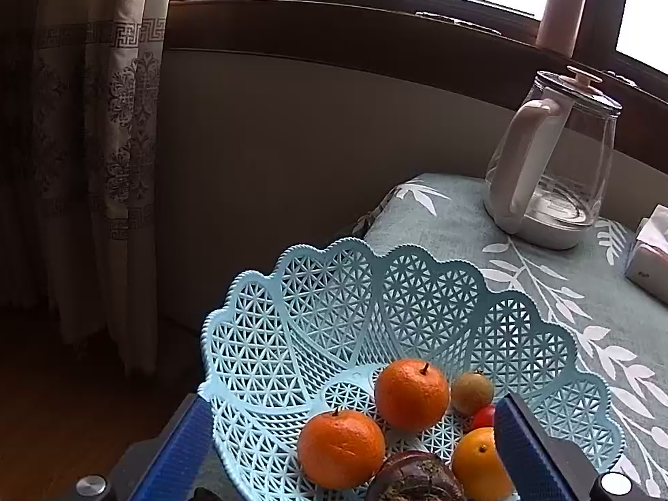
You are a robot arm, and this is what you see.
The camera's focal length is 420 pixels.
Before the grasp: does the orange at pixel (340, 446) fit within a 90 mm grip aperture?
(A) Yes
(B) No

(A)

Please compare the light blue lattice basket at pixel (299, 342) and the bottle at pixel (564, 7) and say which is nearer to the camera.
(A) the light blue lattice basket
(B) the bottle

(A)

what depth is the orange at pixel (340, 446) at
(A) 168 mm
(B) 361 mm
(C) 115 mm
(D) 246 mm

(A)

